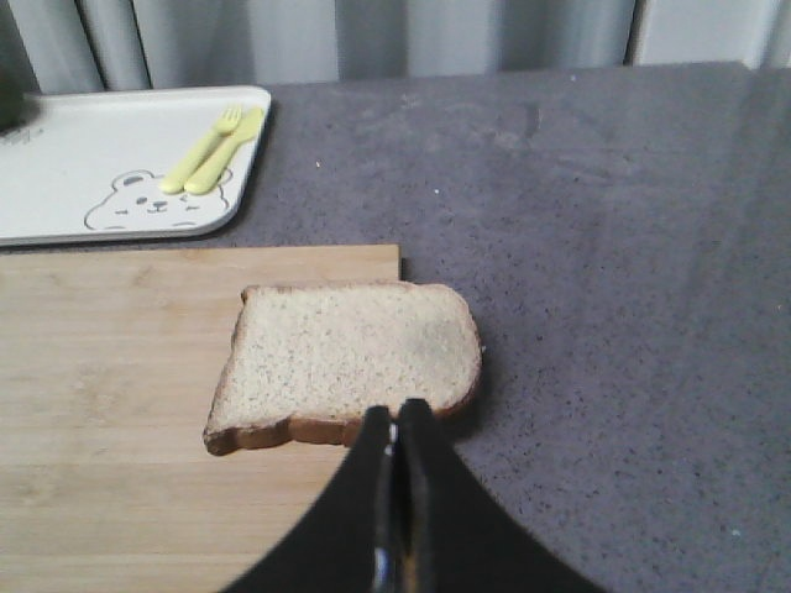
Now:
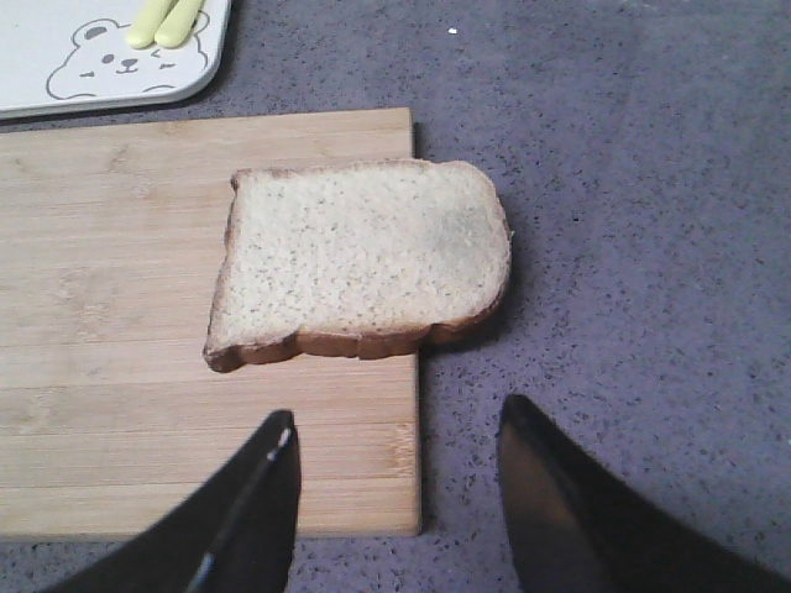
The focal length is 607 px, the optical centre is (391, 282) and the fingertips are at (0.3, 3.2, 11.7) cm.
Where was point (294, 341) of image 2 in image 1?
[286, 426]
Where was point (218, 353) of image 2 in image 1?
[217, 434]
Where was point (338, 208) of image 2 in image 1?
[332, 317]
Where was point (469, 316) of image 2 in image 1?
[443, 408]
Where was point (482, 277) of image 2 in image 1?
[455, 377]
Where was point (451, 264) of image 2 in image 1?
[429, 365]
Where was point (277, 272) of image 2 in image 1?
[275, 367]
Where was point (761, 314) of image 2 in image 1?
[703, 421]
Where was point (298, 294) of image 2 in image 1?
[293, 386]
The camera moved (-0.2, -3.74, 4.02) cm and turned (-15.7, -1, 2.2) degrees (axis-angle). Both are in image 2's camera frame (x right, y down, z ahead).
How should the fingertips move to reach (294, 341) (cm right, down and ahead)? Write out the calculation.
Match in image 1: (286, 426)
Lens distortion: small
Without the rotation = (286, 426) rotated by (15.7, 1, -2.2) degrees = (302, 261)
Parallax in y = 261 - 341 = -80 px
Pixels from centre = 261 - 282 = -21 px
Depth = (focal length × move down - pixels from centre × move ahead) / parallax = (607 × (-3.74) - (-21) × 4.02) / (-80) = (-2270.18 - (-84.42)) / (-80) = -2185.76 / (-80) = 27.3 cm
Right of the camera = (x - centre x) × depth / focal length = (294 - 391) × 27.3 / 607 = -4.4 cm
Down from the camera = (y - centre y) × depth / focal length = (341 - 282) × 27.3 / 607 = 2.7 cm
From the fingertips = (right, down, depth) - fingertips = (-4.4, 2.7, 27.3) - (0.3, 3.2, 11.7) = (-4.7, -0.5, 15.6) cm
Between the fingers? no
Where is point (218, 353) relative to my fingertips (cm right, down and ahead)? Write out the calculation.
Match in image 1: (217, 434)
Lens distortion: small
Without the rotation = (217, 434) rotated by (15.7, 1, -2.2) degrees = (236, 270)
Parallax in y = 270 - 353 = -83 px
Pixels from centre = 270 - 282 = -12 px
Depth = (focal length × move down - pixels from centre × move ahead) / parallax = (607 × (-3.74) - (-12) × 4.02) / (-83) = (-2270.18 - (-48.24)) / (-83) = -2221.94 / (-83) = 26.8 cm
Right of the camera = (x - centre x) × depth / focal length = (218 - 391) × 26.8 / 607 = -7.6 cm
Down from the camera = (y - centre y) × depth / focal length = (353 - 282) × 26.8 / 607 = 3.1 cm
From the fingertips = (right, down, depth) - fingertips = (-7.6, 3.1, 26.8) - (0.3, 3.2, 11.7) = (-7.9, -0.1, 15.1) cm
Between the fingers? no
